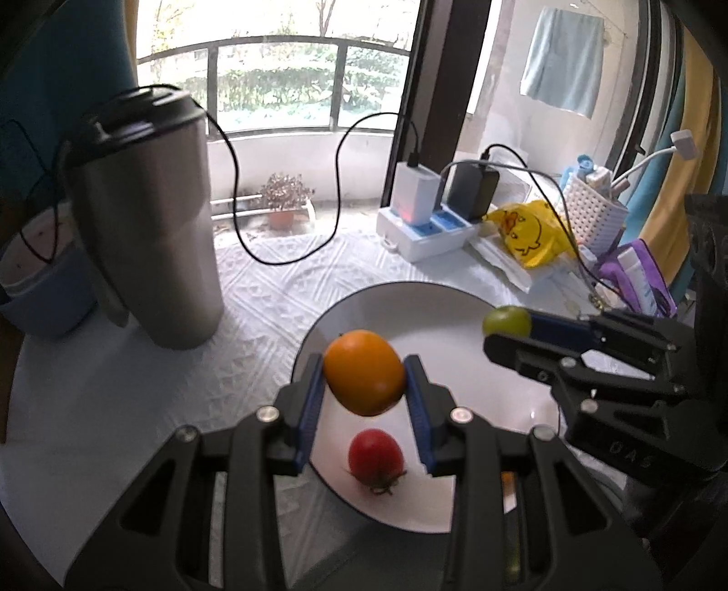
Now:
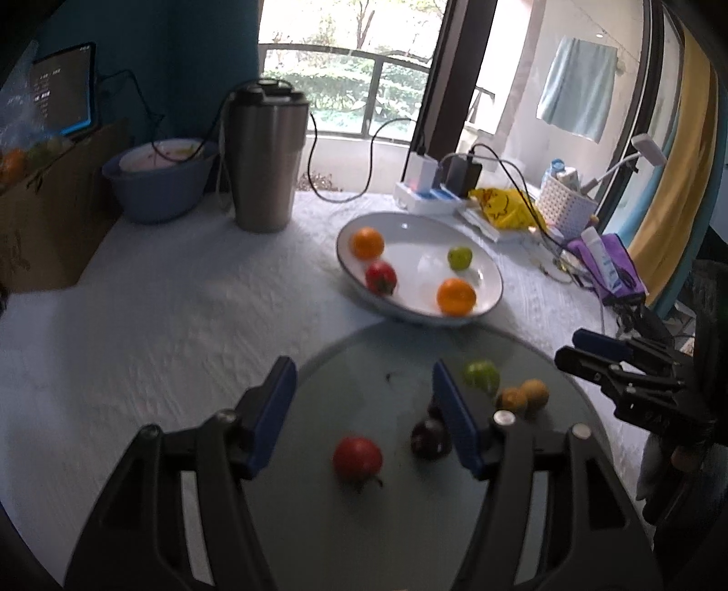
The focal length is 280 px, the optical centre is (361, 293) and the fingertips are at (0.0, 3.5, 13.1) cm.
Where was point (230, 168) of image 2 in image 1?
[101, 267]
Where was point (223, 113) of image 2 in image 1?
[63, 182]
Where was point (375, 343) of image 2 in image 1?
[375, 556]
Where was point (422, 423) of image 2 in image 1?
out of view
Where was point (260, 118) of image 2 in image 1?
[115, 174]
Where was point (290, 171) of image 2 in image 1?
[190, 253]
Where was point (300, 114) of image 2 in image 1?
[184, 145]
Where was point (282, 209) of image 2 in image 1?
[200, 306]
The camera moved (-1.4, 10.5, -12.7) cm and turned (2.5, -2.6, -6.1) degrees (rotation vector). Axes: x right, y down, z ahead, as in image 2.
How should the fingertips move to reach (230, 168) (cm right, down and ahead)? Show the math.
Same point in image 1: (101, 267)
Lens distortion: too large to triangulate
Estimated depth ≈ 25.0 cm
Right of the camera ≈ -13.7 cm
Down from the camera ≈ -13.2 cm
From the fingertips = (right, down, depth) - fingertips = (-13.7, -13.2, 25.0) - (0.0, 3.5, 13.1) = (-13.7, -16.7, 11.9) cm
Would closing now pinch that exact spot? no
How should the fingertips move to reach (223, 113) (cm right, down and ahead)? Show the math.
Same point in image 1: (63, 182)
Lens distortion: too large to triangulate
Estimated depth ≈ 21.1 cm
Right of the camera ≈ -13.8 cm
Down from the camera ≈ -18.0 cm
From the fingertips = (right, down, depth) - fingertips = (-13.8, -18.0, 21.1) - (0.0, 3.5, 13.1) = (-13.8, -21.5, 8.0) cm
Would closing now pinch that exact spot? no
